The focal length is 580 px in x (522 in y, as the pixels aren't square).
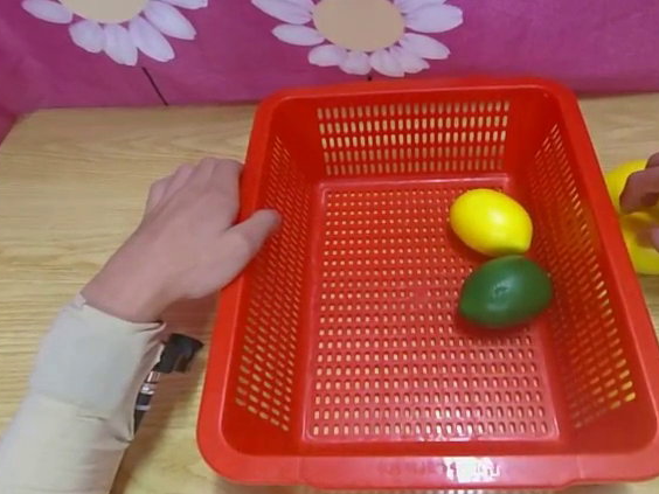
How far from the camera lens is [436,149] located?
554 mm

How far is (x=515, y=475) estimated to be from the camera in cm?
31.1

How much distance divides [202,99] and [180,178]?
0.813 feet

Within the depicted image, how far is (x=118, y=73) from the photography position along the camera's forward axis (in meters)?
0.61

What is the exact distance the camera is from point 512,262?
43.9 centimetres

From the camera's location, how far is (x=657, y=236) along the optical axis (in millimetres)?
401

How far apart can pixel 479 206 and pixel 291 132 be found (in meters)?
0.17

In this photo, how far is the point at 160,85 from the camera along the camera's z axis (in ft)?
2.05

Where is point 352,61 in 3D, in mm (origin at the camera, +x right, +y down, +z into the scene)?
(22, -203, 565)

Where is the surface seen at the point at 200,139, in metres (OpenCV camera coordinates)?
(-0.139, -0.129, 0.635)

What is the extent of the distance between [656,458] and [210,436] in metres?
0.24

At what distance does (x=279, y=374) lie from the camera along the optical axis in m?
0.42

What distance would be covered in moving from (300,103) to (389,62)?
4.85 inches

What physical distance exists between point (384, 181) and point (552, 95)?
17.7cm

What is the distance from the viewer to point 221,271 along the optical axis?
0.39 metres

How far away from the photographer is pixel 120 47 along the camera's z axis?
1.851ft

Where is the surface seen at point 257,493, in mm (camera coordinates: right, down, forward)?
(-49, 188, 418)

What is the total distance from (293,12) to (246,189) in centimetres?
19.5

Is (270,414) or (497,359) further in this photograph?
(497,359)
